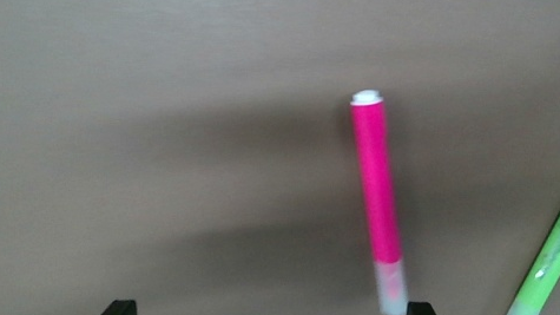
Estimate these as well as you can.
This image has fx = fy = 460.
Question: Which of the pink marker near (376, 201) or the lime-green marker near (558, 251) would a right-to-left scan of the image pass over first?
Answer: The lime-green marker.

Question: If I pad the canvas so the lime-green marker near (558, 251) ends up centred, which side needs no padding, left or right?
Answer: Left.

Question: If you rotated this photo by 180 degrees, would the lime-green marker near (558, 251) be the higher of the two, compared with the pink marker near (376, 201)?
Answer: Yes.

